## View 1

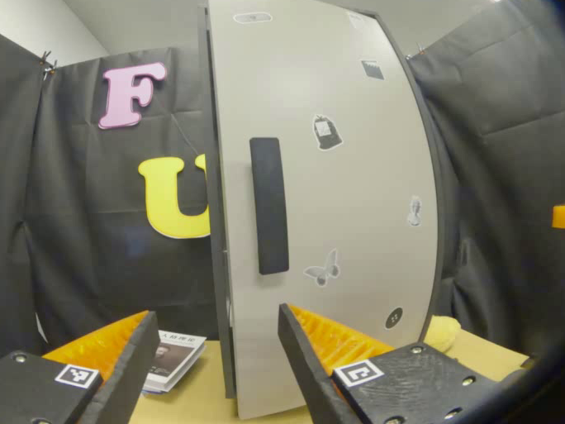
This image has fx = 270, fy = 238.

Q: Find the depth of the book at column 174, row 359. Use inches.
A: Roughly 21.1 inches.
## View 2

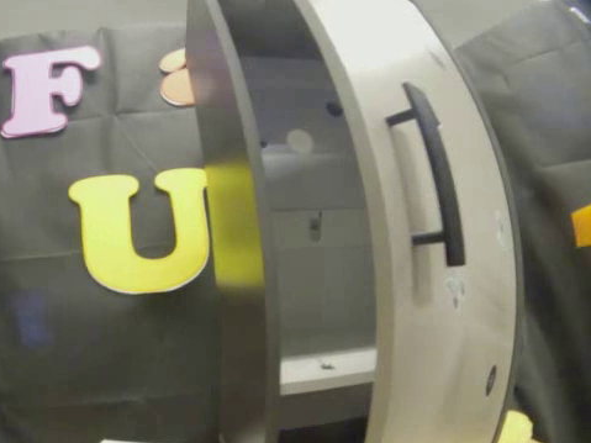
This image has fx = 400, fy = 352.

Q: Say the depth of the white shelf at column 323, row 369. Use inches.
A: It's 18.6 inches away.
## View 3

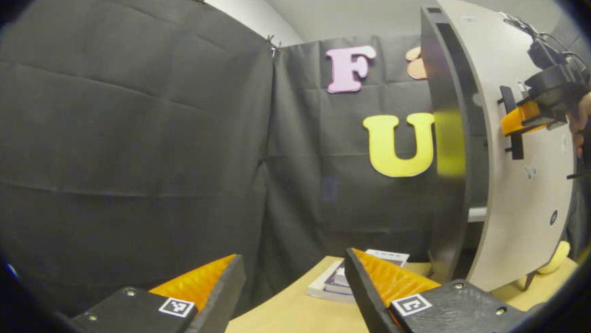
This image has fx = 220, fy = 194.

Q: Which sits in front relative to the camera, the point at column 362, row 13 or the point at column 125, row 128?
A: The point at column 125, row 128 is in front.
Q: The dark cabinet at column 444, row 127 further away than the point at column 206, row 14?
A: no
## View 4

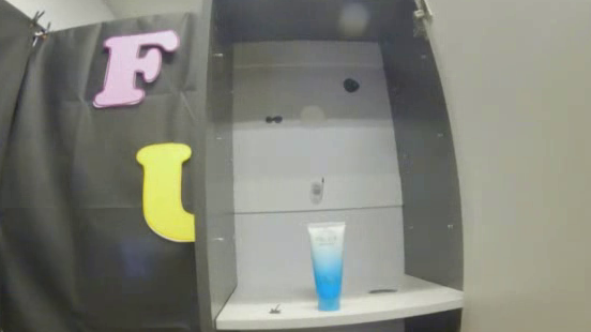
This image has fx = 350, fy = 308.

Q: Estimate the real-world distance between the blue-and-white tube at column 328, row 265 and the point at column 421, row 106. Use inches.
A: Somewhere around 15.3 inches.
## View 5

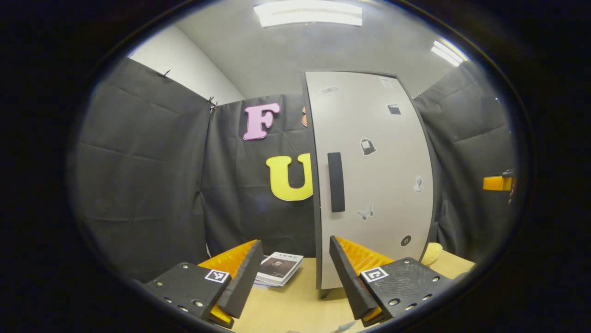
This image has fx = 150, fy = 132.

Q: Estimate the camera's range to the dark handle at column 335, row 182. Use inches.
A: 14.3 inches.
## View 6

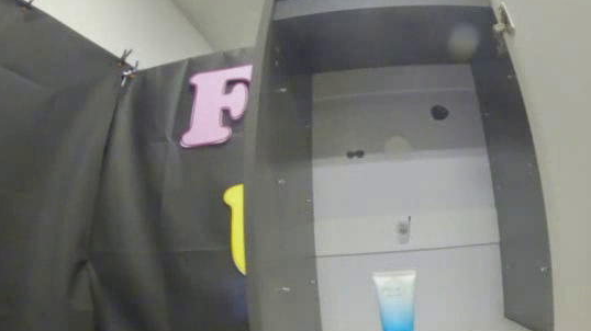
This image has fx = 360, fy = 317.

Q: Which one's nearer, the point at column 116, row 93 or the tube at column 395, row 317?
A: The tube at column 395, row 317 is nearer.
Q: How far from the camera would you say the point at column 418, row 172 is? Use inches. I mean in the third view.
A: Approximately 33.3 inches.
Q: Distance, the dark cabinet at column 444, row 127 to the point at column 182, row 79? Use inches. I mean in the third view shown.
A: Close to 36.4 inches.
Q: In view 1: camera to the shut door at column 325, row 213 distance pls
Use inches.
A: Close to 16.2 inches.
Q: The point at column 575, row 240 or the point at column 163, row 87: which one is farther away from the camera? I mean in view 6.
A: Probably the point at column 163, row 87.
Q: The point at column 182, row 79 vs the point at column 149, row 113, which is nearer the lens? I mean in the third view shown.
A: It's the point at column 149, row 113.
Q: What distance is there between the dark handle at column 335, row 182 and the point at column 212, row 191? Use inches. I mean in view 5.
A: About 34.7 inches.
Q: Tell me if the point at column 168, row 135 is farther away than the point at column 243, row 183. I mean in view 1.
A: yes
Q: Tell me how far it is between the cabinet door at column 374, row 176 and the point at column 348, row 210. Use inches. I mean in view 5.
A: Somewhere around 5.1 inches.
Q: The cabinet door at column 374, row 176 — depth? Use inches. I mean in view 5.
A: Roughly 14.5 inches.
